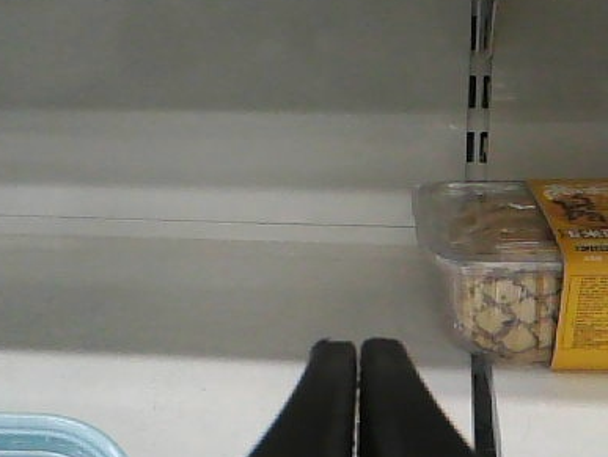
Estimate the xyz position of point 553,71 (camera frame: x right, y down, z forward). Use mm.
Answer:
(207, -130, 624)

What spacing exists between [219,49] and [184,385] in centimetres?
29.8

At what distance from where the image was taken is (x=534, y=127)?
647 millimetres

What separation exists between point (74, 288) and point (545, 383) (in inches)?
15.58

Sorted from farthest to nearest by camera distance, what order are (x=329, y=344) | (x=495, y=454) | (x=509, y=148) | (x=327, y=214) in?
(x=327, y=214) → (x=509, y=148) → (x=495, y=454) → (x=329, y=344)

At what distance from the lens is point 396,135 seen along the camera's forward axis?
675 mm

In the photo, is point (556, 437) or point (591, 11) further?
point (591, 11)

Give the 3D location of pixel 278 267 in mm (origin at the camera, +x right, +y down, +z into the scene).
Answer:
(-22, 35, 686)

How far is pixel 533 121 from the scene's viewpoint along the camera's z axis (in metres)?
0.645

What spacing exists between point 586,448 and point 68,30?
539 mm

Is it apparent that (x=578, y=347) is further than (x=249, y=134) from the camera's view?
No

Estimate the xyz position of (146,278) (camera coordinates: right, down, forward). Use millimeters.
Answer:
(-135, 43, 681)

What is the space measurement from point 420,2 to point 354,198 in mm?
185

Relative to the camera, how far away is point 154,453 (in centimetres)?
46.4

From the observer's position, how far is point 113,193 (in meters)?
0.752

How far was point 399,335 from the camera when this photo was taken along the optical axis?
56.7cm

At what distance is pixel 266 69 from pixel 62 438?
39.0cm

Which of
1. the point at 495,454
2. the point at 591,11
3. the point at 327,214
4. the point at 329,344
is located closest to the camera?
the point at 329,344

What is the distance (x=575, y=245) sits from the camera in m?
0.467

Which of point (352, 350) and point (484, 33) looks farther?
point (484, 33)

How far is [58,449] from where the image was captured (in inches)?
14.78

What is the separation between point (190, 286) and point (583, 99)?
0.365 m

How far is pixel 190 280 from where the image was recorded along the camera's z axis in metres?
0.672
